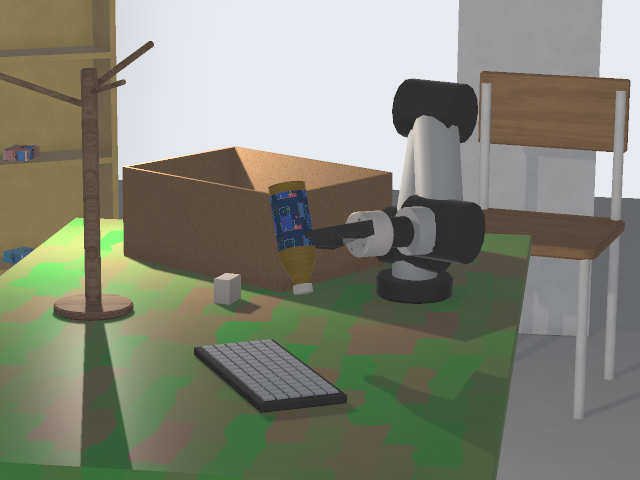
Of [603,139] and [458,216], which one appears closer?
[458,216]

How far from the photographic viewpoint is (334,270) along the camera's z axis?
10.958 ft

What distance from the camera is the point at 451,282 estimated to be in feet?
10.510

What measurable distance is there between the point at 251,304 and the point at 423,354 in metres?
0.401

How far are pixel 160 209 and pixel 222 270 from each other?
0.590 feet

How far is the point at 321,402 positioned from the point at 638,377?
283.3cm

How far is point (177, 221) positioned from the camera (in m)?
3.386

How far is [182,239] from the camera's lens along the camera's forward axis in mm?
3385

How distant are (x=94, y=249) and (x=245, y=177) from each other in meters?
0.645

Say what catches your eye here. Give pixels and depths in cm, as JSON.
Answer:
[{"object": "bottle", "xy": [293, 232], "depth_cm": 289.1}, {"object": "keyboard", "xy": [269, 376], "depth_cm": 269.9}]

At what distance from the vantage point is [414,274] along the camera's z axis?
318.6 centimetres

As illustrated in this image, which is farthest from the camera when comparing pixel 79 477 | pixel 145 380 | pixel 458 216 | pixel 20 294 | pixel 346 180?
pixel 346 180

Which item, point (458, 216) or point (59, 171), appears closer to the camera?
point (458, 216)

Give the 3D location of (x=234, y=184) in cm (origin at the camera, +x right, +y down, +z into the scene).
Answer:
(-16.8, -10.9, 368.7)

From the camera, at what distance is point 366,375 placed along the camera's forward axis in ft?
9.075

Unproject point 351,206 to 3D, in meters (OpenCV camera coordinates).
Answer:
(0.056, -0.060, 3.349)

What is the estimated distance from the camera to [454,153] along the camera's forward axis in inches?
122.96

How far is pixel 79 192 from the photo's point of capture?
538.8 centimetres
